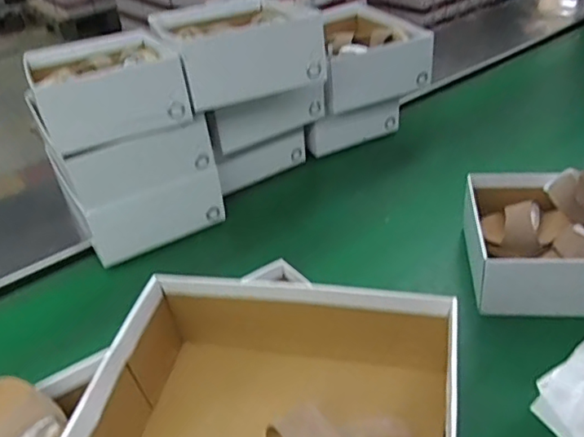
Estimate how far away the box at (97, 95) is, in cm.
94.8
